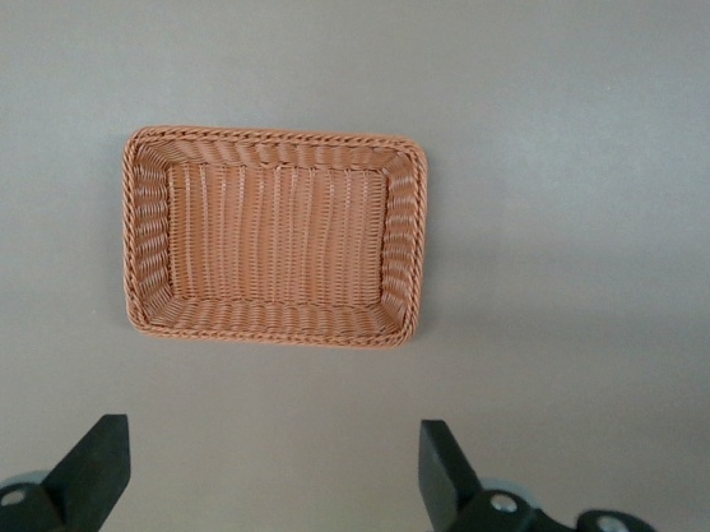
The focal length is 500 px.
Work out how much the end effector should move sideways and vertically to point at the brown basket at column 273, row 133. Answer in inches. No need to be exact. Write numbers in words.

left: one inch; up: seven inches

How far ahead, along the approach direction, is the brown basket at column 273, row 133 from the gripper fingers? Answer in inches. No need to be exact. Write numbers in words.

sixteen inches

